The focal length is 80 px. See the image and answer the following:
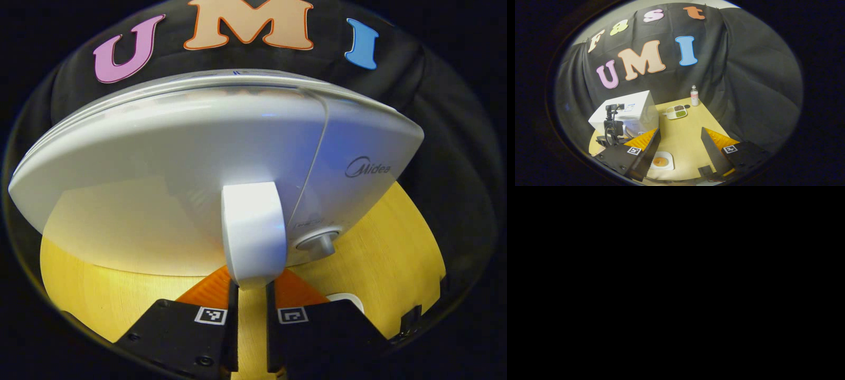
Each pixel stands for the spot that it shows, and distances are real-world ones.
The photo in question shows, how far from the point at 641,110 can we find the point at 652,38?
0.601 m

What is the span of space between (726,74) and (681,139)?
30.71 inches

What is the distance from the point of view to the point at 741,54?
0.471 metres

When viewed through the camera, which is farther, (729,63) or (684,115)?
(729,63)

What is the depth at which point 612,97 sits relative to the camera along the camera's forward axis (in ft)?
2.037

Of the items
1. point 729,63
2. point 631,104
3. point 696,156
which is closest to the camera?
point 696,156

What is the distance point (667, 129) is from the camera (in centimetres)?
50.1

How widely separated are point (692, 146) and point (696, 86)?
0.566m

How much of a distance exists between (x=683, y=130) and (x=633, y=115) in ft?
1.045

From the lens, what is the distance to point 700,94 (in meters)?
0.802

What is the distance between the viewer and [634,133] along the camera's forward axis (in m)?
0.309

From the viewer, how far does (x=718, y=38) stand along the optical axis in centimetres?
53.7

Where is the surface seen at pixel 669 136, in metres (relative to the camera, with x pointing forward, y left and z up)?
(0.441, 0.065, -0.288)

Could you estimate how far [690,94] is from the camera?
0.795 meters

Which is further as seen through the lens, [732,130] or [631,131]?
[732,130]

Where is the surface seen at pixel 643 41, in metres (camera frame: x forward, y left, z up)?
(0.475, 0.290, 0.482)

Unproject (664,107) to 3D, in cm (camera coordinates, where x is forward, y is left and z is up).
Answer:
(73.6, 13.6, -12.7)

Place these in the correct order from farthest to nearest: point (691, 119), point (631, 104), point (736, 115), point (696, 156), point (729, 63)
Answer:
point (736, 115), point (729, 63), point (691, 119), point (631, 104), point (696, 156)

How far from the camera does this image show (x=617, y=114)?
0.308 meters

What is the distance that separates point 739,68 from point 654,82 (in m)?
0.773

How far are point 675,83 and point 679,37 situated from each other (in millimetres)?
454

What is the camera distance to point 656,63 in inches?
23.23

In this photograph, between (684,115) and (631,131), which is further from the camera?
(684,115)
